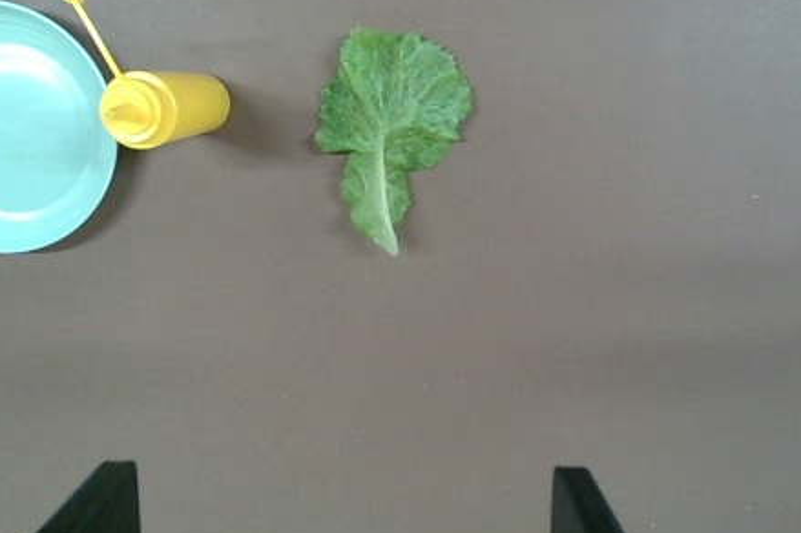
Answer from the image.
To line the gripper up with the green lettuce leaf, it needs to move 1 cm to the right.
The straight-line distance between the gripper tips and the yellow squeeze bottle is 32 cm.
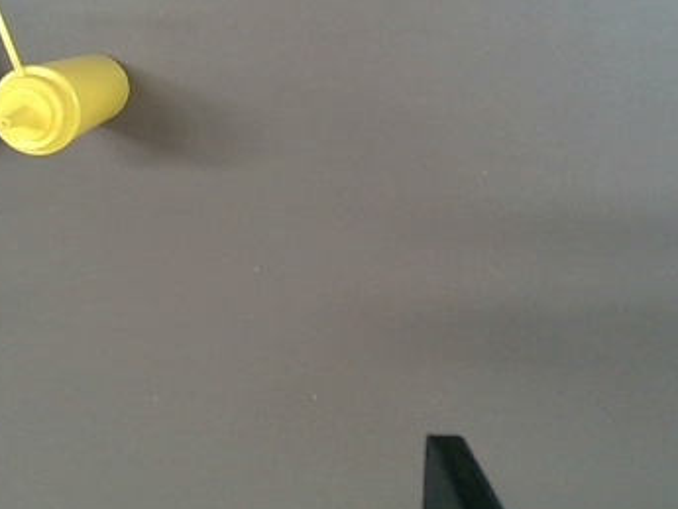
To line the gripper up with the yellow squeeze bottle, it needs to move 9 cm to the left.
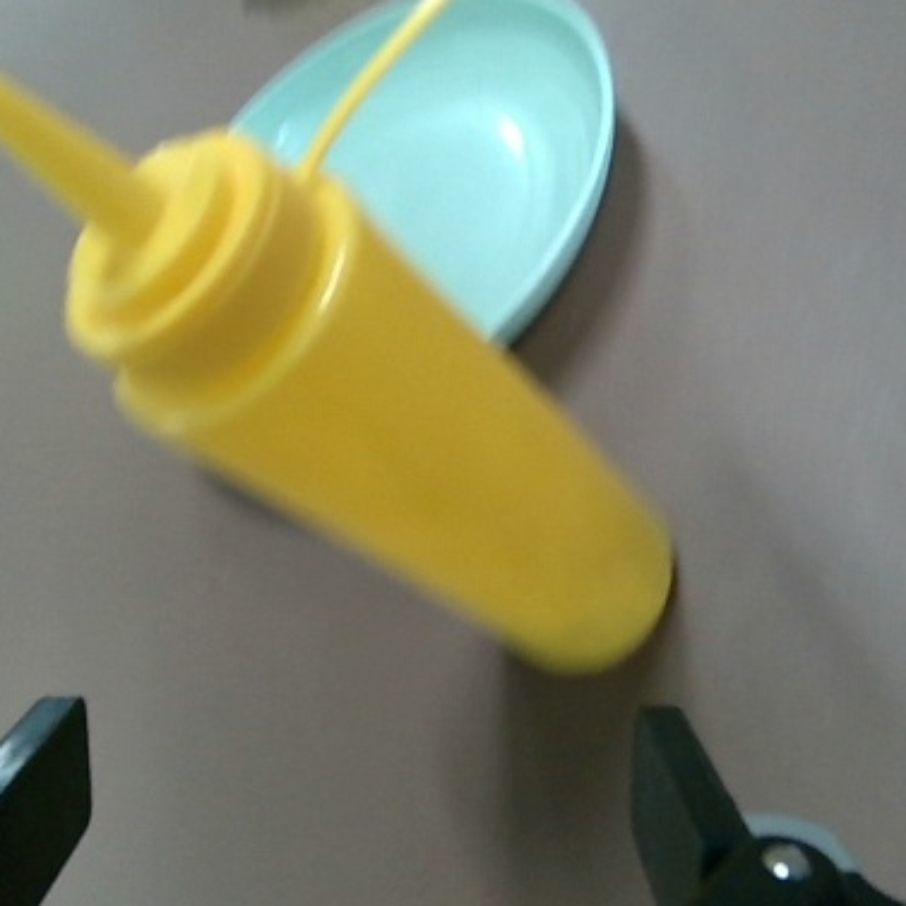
To line the gripper up with the mint plate at x=486, y=167, it needs to move 3 cm to the right.
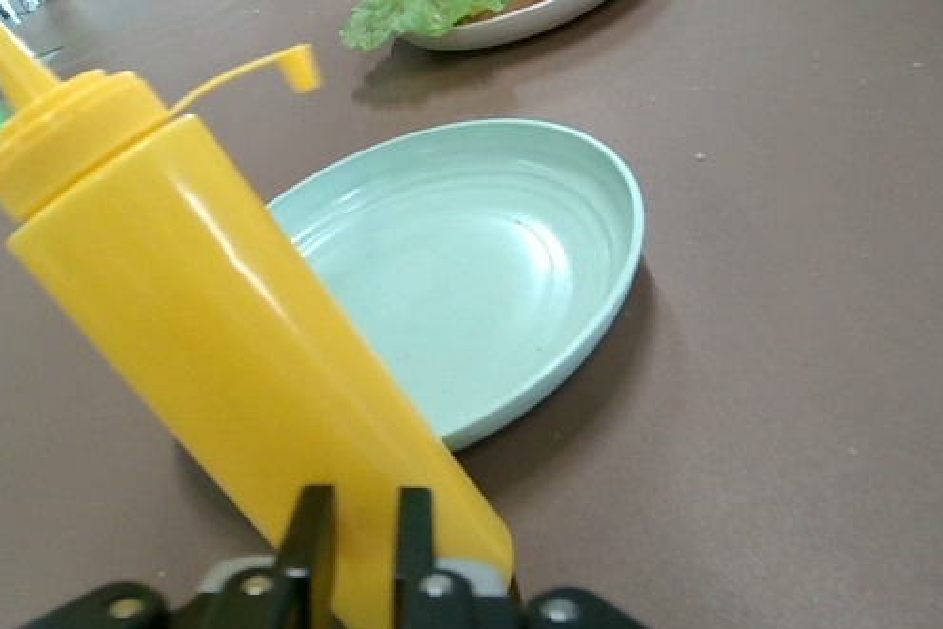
To line the gripper up with the mint plate at x=471, y=260, it needs to move 3 cm to the right.
